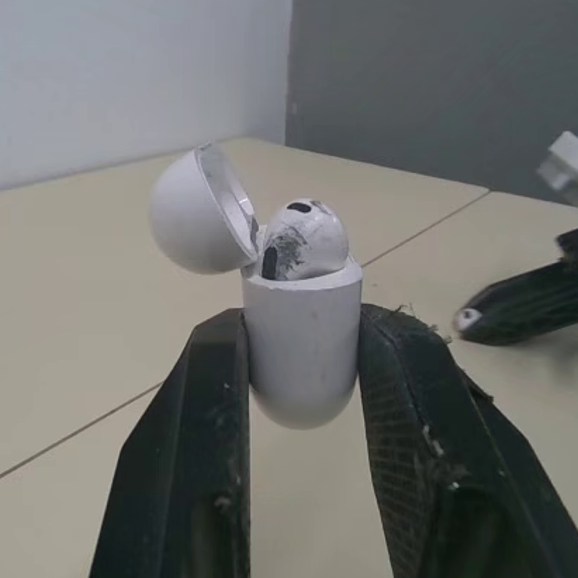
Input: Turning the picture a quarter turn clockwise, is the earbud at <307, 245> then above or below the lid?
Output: below
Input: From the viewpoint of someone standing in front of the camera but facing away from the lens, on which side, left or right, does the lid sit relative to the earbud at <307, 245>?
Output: left
